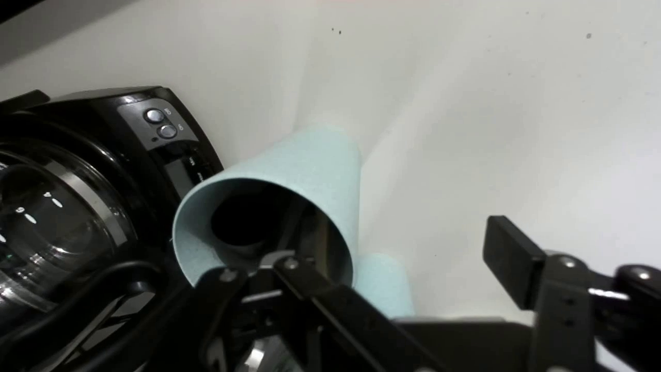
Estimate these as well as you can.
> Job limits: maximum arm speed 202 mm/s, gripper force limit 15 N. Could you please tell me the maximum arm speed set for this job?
202 mm/s
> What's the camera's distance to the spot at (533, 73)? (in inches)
~9.1 in
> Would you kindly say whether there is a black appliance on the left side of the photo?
Yes, there is a black appliance on the left side.
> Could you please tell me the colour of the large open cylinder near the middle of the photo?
Pale blue-green
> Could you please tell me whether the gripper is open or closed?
The gripper is open.
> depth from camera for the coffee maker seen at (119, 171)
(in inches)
~10.3 in
